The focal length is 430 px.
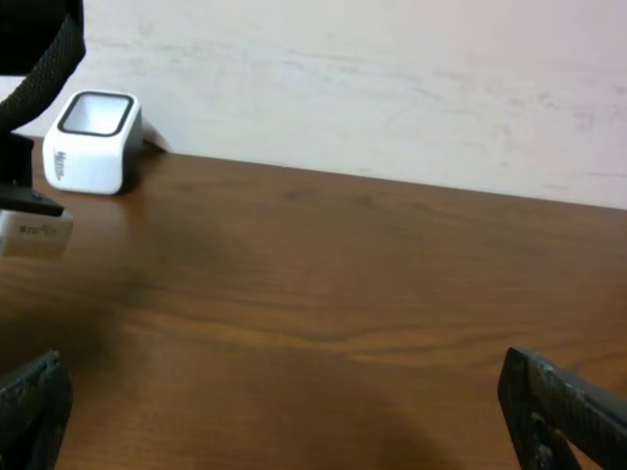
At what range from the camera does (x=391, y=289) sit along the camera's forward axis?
40.2 cm

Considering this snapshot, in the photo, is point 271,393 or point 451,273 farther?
point 451,273

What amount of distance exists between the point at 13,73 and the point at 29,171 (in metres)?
0.08

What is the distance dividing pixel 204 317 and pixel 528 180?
1.655 feet

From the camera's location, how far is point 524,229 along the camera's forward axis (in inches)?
21.74

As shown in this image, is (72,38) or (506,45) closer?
(72,38)

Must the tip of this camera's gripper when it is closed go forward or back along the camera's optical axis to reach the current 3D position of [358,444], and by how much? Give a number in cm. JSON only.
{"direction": "forward", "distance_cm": 16.7}

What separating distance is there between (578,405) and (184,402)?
0.24m

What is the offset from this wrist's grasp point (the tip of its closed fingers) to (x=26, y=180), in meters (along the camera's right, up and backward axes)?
(-0.141, 0.063, -0.114)

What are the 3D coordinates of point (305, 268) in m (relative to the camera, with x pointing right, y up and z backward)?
(-0.009, -0.032, -0.407)

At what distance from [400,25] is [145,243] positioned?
1.264 feet

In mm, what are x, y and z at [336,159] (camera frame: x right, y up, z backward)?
(31, 105, -598)

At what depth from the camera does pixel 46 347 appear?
0.912 ft

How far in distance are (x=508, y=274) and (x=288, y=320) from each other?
0.25 meters

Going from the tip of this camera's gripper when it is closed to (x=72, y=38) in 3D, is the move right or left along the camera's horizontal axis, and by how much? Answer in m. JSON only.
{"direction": "left", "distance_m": 0.083}

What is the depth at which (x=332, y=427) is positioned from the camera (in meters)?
0.27

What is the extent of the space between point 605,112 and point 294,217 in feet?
1.40

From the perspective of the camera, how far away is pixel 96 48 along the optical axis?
511mm

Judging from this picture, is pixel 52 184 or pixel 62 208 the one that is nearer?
pixel 62 208

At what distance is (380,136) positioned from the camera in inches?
22.89

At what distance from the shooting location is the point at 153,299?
0.34 metres

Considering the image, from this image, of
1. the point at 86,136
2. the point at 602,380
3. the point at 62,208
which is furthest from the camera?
the point at 86,136

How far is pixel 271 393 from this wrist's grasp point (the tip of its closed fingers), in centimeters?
20.1

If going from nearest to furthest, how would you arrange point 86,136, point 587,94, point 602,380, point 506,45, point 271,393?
point 271,393
point 602,380
point 86,136
point 506,45
point 587,94

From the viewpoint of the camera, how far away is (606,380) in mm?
346

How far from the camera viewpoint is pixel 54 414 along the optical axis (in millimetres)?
85

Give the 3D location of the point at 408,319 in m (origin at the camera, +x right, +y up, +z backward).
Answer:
(0.080, -0.072, -0.370)
